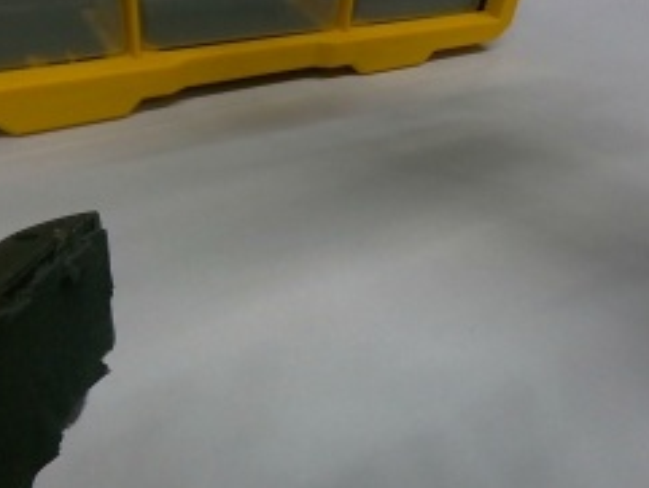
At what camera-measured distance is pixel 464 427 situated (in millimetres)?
180

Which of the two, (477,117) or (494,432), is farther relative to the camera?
(477,117)

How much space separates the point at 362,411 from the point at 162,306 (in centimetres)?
7.5

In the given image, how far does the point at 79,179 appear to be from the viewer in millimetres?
242

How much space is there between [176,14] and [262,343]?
0.173 meters

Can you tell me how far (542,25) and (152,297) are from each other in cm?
40.1

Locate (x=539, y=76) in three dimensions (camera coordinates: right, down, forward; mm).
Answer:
(144, -112, 382)

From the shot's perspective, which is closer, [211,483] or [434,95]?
[211,483]

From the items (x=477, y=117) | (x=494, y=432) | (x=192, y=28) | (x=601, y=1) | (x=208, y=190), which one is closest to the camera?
(x=494, y=432)

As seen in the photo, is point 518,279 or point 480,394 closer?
point 480,394

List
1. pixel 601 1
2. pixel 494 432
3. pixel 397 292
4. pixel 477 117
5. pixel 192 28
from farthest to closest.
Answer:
pixel 601 1, pixel 477 117, pixel 192 28, pixel 397 292, pixel 494 432

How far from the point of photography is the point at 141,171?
0.251 metres

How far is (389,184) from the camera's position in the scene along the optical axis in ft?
0.876

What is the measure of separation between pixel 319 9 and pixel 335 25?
15 millimetres

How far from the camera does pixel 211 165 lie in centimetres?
26.0

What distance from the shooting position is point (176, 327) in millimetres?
193

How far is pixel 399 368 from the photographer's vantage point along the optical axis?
193 millimetres

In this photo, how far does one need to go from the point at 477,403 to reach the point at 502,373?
0.053 ft

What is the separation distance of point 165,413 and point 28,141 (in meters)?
0.152

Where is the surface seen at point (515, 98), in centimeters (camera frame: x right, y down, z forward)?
(11.7, -8.9, 35.2)

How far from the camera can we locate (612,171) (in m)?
0.302

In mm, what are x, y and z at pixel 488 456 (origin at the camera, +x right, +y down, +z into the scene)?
(48, 63, 173)

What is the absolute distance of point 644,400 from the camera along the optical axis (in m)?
0.195
